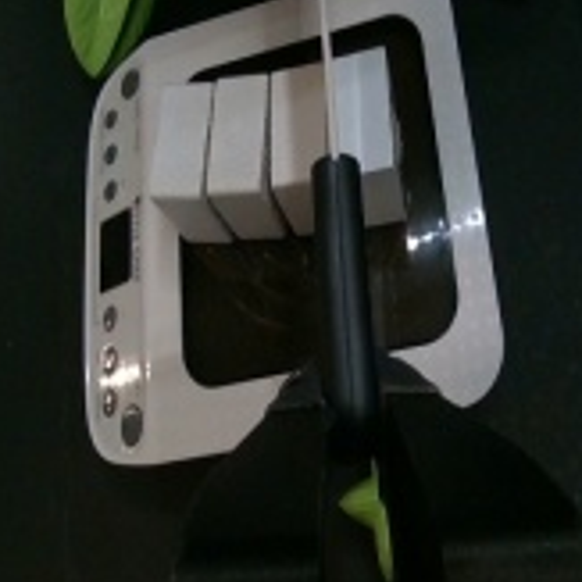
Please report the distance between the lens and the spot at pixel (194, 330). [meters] 0.242 m
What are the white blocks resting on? A white appliance with a dark center
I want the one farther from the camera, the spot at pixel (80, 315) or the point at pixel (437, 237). the spot at pixel (80, 315)
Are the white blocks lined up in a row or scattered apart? The white blocks are lined up in a row.
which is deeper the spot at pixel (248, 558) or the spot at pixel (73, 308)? the spot at pixel (73, 308)
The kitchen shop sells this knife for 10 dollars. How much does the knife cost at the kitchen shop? The knife costs 10 dollars.
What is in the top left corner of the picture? A green, leaf-shaped object
